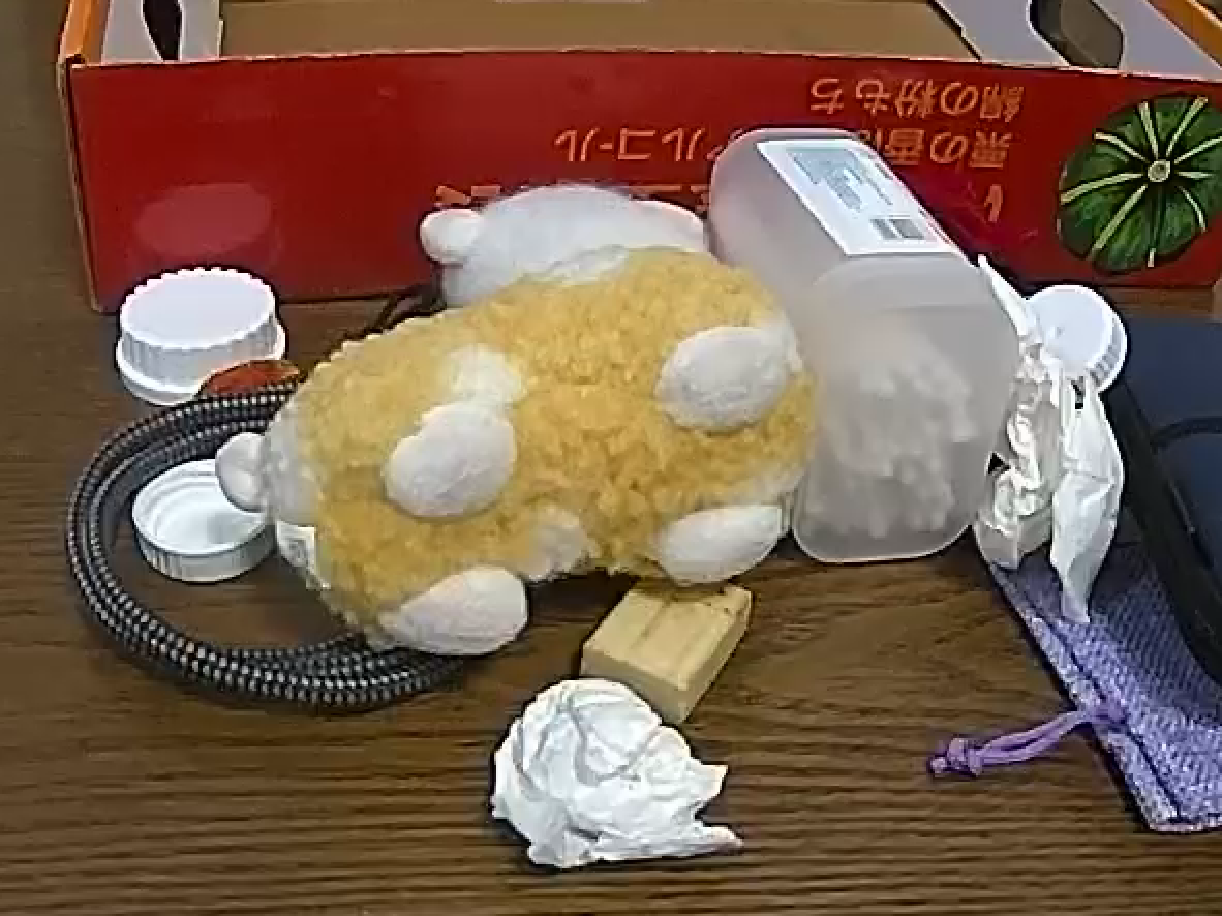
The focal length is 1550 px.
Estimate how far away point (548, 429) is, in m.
0.269
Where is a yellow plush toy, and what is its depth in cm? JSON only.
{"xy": [615, 406], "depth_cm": 27.2}
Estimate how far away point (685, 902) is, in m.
0.265
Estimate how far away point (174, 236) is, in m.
0.373
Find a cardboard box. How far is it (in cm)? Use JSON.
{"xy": [683, 5], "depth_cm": 56.5}
